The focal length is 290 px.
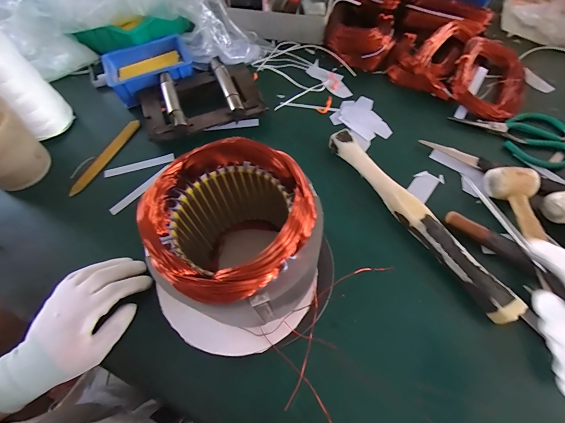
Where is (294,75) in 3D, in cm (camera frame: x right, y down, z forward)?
(2.3, -26.3, 56.1)

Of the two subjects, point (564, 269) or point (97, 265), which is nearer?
point (564, 269)

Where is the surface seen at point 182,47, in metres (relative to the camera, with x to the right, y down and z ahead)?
(-0.198, -0.323, 0.571)

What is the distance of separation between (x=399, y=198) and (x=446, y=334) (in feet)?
0.574

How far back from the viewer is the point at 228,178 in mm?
294

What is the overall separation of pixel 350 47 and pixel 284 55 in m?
0.131

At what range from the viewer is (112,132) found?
0.559 meters

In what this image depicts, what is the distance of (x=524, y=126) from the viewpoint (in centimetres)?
48.5

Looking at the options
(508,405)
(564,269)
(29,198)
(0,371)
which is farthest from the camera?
(29,198)

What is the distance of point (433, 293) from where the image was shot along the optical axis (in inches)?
14.13

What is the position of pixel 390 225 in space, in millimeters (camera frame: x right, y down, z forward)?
(153, 20, 409)

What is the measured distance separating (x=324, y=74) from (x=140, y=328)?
52.8 cm

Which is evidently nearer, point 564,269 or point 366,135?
point 564,269

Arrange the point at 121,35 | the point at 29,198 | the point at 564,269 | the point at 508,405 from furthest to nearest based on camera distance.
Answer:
the point at 121,35 > the point at 29,198 > the point at 508,405 > the point at 564,269

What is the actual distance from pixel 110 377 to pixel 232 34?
2.237 feet

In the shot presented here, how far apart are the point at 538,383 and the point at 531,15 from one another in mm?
671

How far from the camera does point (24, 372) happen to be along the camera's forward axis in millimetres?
316

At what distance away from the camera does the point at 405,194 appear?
0.400m

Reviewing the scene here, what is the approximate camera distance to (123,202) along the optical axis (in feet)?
1.461

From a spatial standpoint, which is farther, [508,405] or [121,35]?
[121,35]

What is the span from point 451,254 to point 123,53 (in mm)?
632

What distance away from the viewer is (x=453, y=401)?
303 mm

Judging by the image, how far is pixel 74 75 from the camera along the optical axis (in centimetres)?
60.3
